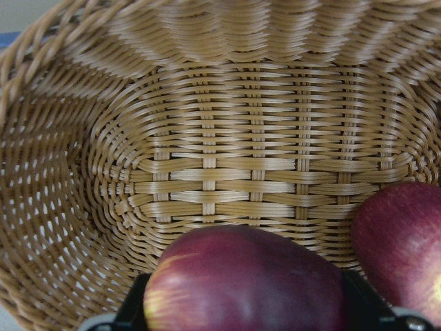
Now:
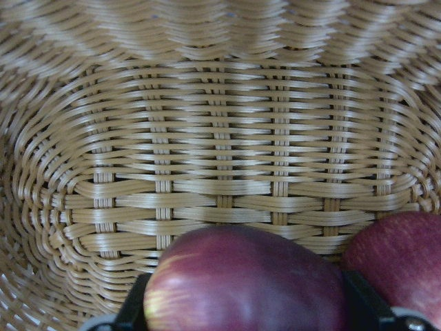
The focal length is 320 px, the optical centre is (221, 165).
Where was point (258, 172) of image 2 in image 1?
[285, 151]
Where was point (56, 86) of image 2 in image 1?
[127, 83]
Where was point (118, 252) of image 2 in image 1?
[171, 217]
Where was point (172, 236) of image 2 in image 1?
[215, 204]
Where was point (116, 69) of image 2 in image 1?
[175, 69]
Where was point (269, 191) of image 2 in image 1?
[293, 167]
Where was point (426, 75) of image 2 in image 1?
[419, 73]
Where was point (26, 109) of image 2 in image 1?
[102, 102]
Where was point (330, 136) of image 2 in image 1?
[343, 122]
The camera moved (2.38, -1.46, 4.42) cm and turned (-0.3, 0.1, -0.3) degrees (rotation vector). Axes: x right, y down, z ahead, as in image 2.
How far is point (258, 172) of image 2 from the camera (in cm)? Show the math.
In image 1: (285, 151)
Lens distortion: small
With the camera's turn undone = (285, 151) rotated by (0.3, -0.1, 0.3) degrees = (285, 150)
Shift in x = 285 - 258 = 27 px
Pixels from centre = 285 - 221 = 64 px
Depth = (focal length * move right - pixels from centre * move ahead) / shift = (320 * 2.38 - 64 * 4.42) / 27 = (761.6 - 282.88) / 27 = 478.72 / 27 = 17.7 cm
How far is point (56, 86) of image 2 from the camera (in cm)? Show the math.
In image 1: (127, 83)
Lens distortion: small
With the camera's turn undone = (127, 83) rotated by (0.3, -0.1, 0.3) degrees = (127, 81)
Shift in x = 127 - 56 = 71 px
Pixels from centre = 127 - 221 = -94 px
Depth = (focal length * move right - pixels from centre * move ahead) / shift = (320 * 2.38 - (-94) * 4.42) / 71 = (761.6 - (-415.48)) / 71 = 1177.08 / 71 = 16.6 cm
